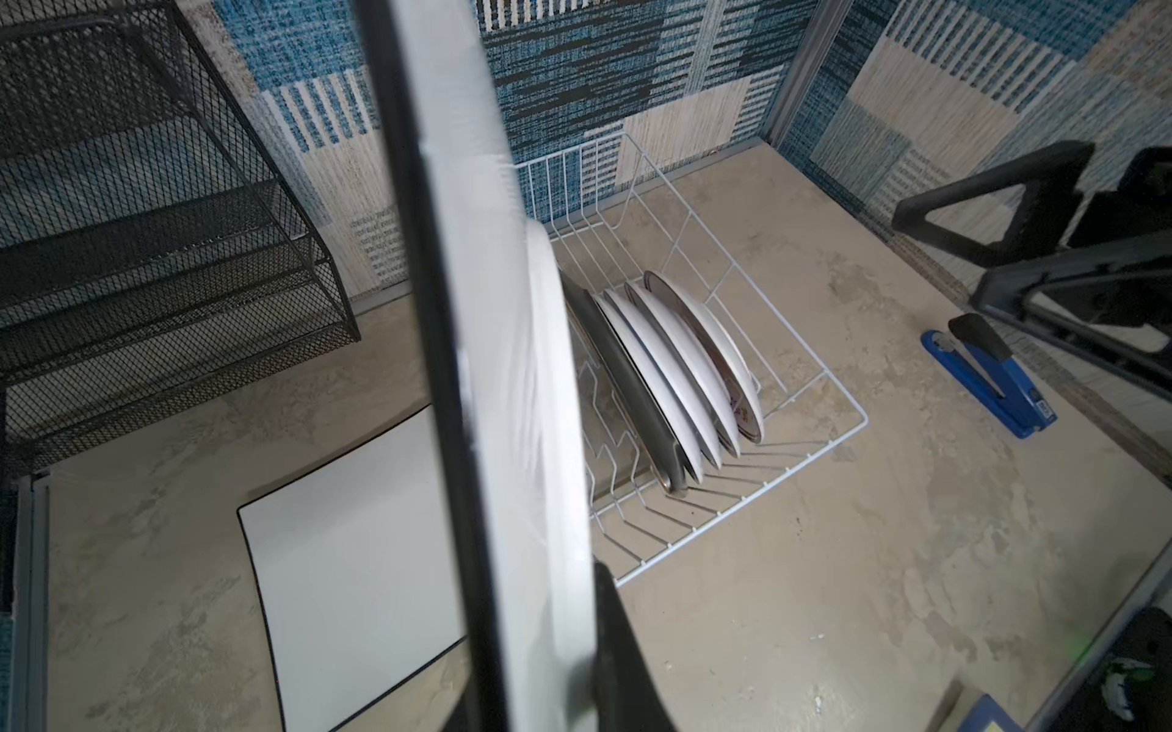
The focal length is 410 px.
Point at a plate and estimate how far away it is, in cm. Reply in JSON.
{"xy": [698, 316], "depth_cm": 34.3}
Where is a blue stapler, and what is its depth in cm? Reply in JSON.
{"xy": [1019, 405], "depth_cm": 50.0}
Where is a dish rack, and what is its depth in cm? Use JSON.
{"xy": [620, 222], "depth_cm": 65.4}
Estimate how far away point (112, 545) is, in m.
0.416
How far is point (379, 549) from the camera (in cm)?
41.9
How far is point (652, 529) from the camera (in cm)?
44.2
